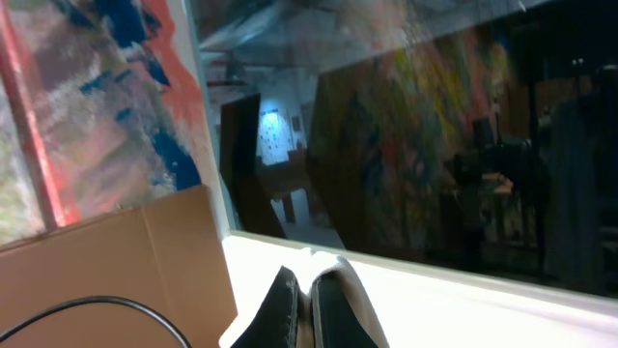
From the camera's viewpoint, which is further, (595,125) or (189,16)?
(189,16)

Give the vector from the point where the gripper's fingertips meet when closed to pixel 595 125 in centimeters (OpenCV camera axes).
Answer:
(39.7, -9.9, 33.1)

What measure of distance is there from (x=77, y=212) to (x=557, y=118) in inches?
42.12

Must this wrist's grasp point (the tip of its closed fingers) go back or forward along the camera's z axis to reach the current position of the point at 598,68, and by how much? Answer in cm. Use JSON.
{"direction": "forward", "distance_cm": 31.6}

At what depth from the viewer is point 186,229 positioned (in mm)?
1037

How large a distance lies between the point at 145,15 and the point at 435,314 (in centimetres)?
113.4

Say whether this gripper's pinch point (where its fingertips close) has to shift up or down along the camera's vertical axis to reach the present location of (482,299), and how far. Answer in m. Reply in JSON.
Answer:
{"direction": "down", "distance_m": 0.182}

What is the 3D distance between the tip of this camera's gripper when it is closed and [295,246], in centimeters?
81.4

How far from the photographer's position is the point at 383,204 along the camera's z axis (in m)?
0.684

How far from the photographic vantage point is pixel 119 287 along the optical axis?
89.1 cm

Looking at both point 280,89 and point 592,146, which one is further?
point 280,89

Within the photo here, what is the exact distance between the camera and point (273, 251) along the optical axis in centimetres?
93.2

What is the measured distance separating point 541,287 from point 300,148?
1.853 feet

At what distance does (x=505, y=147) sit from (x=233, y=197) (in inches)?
32.82

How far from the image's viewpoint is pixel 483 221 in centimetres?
55.2

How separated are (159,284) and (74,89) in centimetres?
61.3

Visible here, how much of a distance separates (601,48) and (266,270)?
89.2 centimetres

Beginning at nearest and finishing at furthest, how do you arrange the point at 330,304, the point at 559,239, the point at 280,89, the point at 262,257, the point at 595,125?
the point at 330,304 < the point at 595,125 < the point at 559,239 < the point at 280,89 < the point at 262,257

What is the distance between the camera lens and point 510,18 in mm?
462

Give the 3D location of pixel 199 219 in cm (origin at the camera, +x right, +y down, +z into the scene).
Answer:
(-36.4, 16.2, 106.8)

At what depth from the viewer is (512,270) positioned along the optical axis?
53.3 centimetres

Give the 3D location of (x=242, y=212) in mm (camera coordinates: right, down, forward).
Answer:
(-216, 136, 1072)

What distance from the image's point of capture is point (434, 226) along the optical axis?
617 millimetres

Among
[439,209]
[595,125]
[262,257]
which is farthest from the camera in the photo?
[262,257]

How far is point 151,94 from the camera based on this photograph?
97.9 cm

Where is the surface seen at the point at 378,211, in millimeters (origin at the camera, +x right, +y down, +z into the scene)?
(160, 86, 698)

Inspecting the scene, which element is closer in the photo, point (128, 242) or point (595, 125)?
point (595, 125)
